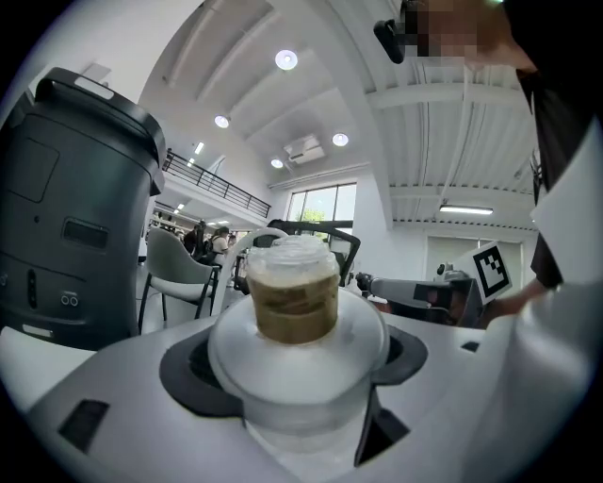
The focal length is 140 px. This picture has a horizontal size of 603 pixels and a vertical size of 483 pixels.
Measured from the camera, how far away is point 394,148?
1606 millimetres

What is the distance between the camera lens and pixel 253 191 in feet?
21.675

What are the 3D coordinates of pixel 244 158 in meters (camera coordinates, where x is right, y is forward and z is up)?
(-2.576, 5.756, 3.840)

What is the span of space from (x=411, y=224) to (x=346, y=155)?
359.9 cm

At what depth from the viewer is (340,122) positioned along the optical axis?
3958mm

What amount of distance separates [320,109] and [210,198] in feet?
16.690

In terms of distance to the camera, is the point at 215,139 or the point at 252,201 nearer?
the point at 215,139

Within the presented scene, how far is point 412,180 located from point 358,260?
114.35 inches

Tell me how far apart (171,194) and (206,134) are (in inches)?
108.38

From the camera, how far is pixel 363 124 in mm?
1214

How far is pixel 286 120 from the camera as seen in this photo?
426.6cm

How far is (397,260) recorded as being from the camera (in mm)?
3783

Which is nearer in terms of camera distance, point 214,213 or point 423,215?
point 423,215

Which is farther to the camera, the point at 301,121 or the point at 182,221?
the point at 182,221

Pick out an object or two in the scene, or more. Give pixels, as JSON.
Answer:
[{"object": "bottle", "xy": [297, 292]}]

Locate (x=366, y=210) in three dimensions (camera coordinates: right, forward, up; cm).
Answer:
(229.9, 461.9, 106.4)

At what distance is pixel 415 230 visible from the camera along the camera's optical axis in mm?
3661

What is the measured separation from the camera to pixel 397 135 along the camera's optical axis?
1.385m
